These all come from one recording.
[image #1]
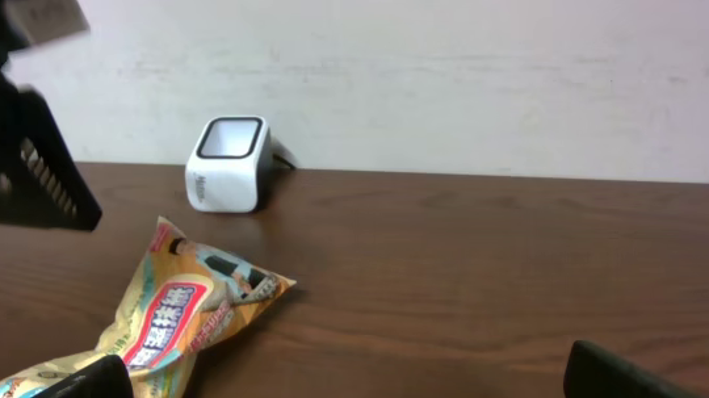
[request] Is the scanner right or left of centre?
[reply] Left.
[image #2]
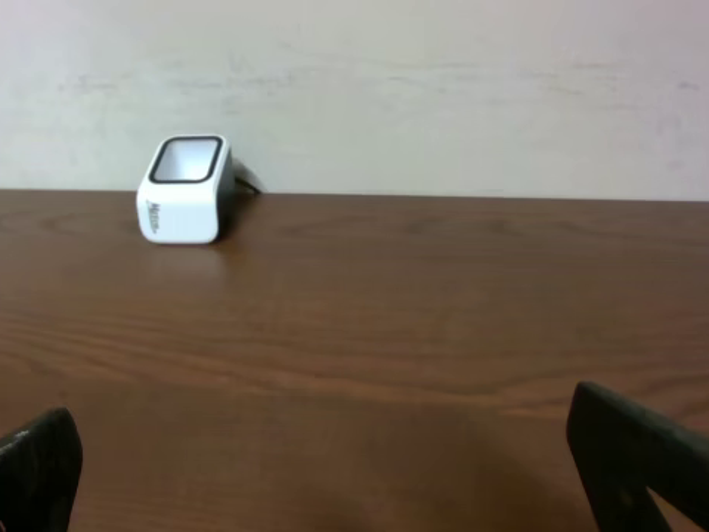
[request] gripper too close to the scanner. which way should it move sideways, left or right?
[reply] Right.
